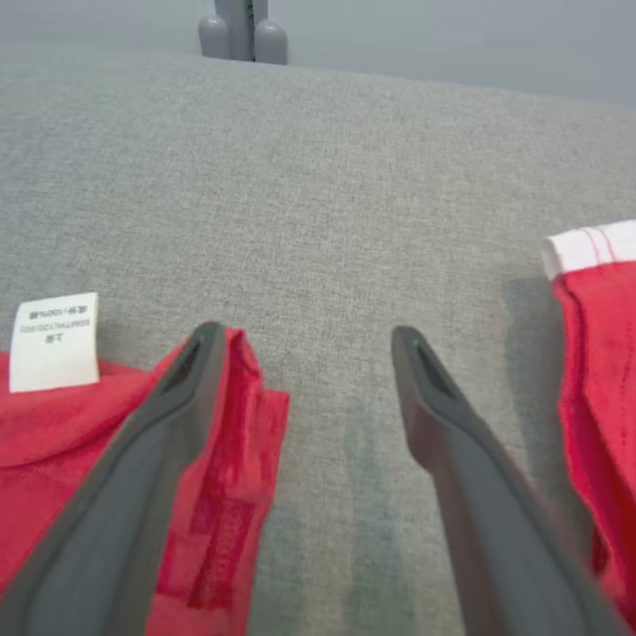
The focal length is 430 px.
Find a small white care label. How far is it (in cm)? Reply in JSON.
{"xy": [54, 363], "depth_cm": 13.0}
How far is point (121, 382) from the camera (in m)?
0.13
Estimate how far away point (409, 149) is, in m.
0.23
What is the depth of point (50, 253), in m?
0.18
